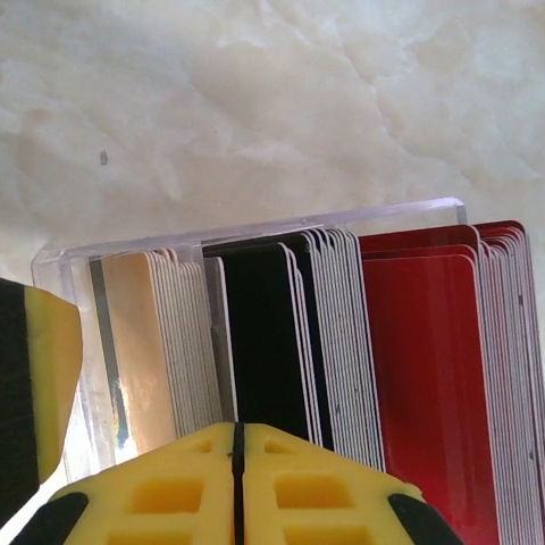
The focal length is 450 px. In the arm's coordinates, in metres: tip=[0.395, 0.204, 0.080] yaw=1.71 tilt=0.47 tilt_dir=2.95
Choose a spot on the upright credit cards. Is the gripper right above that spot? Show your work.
Upright credit cards: at (266, 341)
Where the gripper would land: (231, 426)
Error right in the picture ≈ 0.007 m
Error up in the picture ≈ 0.021 m
Picture right, in the arm's axes = (cos(yaw), sin(yaw)) = (cos(1.71), sin(1.71)) = (-0.139, 0.990)
Picture up, in the arm's axes = (-sin(yaw), cos(yaw)) = (-0.990, -0.139)
Move = error right * picture right + error up * picture up = 0.007 * (-0.139, 0.990) + 0.021 * (-0.990, -0.139) = (-0.022, 0.004) m
New position = tip + move = (0.395, 0.204) + (-0.022, 0.004) = (0.373, 0.208) m
Distance to move = sqrt((-0.022)^2 + 0.004^2) = 0.022 m
Lined up (within 0.02 m)? 0.022 >= 0.02, so no
